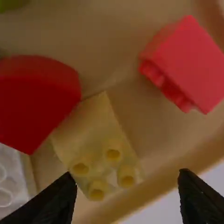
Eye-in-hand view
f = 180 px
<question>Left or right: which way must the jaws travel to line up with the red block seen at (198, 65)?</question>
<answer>Right.</answer>
